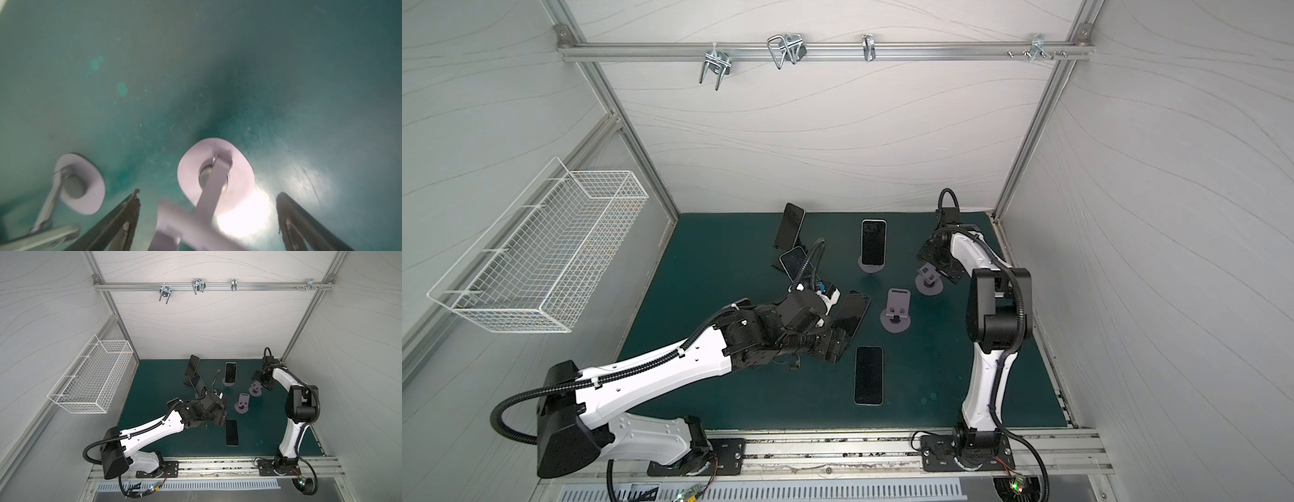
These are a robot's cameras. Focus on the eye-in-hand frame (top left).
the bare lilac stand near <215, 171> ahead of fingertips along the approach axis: 1.6 inches
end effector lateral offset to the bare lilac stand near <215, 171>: right by 0.3 inches
